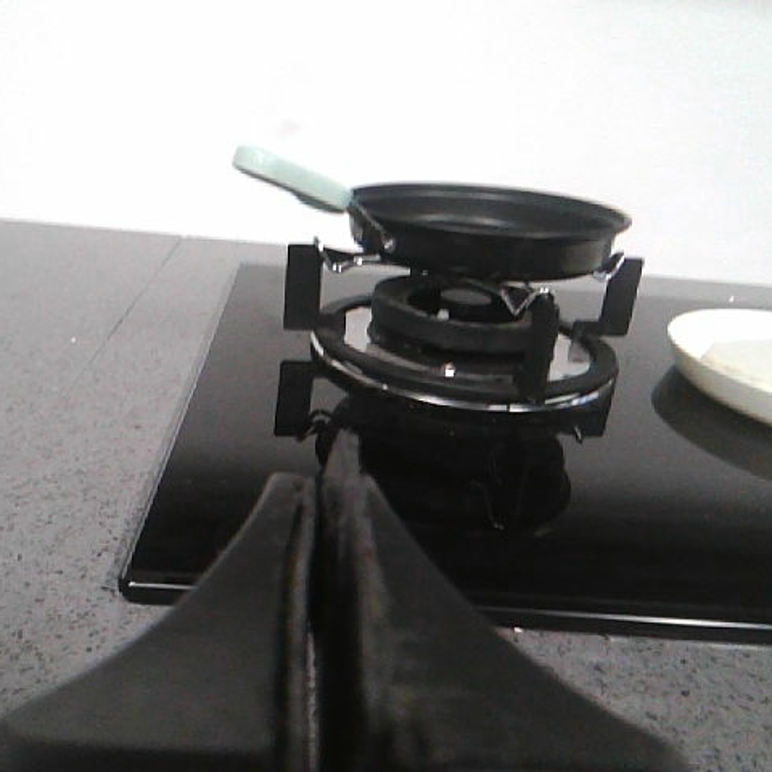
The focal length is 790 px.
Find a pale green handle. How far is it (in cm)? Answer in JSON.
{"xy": [316, 188], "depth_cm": 36.5}
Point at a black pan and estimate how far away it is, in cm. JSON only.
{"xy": [537, 248], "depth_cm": 36.7}
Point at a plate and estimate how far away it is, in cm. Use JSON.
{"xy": [766, 362], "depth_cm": 48.1}
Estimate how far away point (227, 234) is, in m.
0.72
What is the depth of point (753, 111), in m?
0.69
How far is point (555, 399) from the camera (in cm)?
40.2
